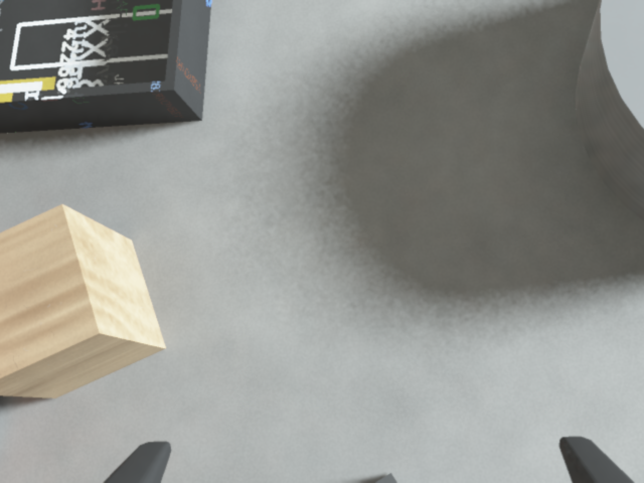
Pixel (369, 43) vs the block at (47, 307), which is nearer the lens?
the block at (47, 307)
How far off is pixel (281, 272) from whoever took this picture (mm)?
approx. 233 millimeters
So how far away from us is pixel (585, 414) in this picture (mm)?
approx. 199 millimeters
